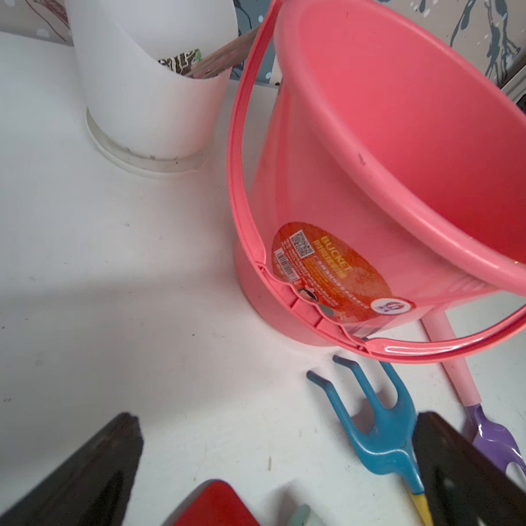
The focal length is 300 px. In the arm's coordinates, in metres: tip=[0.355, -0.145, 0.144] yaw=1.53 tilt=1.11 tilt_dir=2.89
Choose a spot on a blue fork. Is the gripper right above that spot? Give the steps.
Blue fork: at (382, 446)
Going straight down, the gripper lands at: (202, 448)
Error right in the image ≈ 0.131 m
Error up in the image ≈ 0.002 m
Image right, in the arm's axes = (cos(yaw), sin(yaw)) = (cos(1.53), sin(1.53)) = (0.041, 0.999)
Image up, in the arm's axes = (-sin(yaw), cos(yaw)) = (-0.999, 0.041)
Move = error right × image right + error up × image up = 0.131 × (0.041, 0.999) + 0.002 × (-0.999, 0.041) = (0.003, 0.131) m
Goal = tip + move = (0.355, -0.145) + (0.003, 0.131) = (0.358, -0.014) m
Distance to move = √(0.003² + 0.131²) = 0.131 m
Lined up (within 0.02 m)? 0.131 ≥ 0.02, so no
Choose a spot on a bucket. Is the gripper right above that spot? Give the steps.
Bucket: at (414, 205)
Going straight down, the gripper lands at: (202, 448)
Error right in the image ≈ 0.034 m
Error up in the image ≈ 0.061 m
Image right, in the arm's axes = (cos(yaw), sin(yaw)) = (cos(1.53), sin(1.53)) = (0.041, 0.999)
Image up, in the arm's axes = (-sin(yaw), cos(yaw)) = (-0.999, 0.041)
Move = error right × image right + error up × image up = 0.034 × (0.041, 0.999) + 0.061 × (-0.999, 0.041) = (-0.060, 0.036) m
Goal = tip + move = (0.355, -0.145) + (-0.060, 0.036) = (0.295, -0.109) m
Distance to move = √((-0.060)² + 0.036²) = 0.070 m
Lined up (within 0.02 m)? 0.070 ≥ 0.02, so no
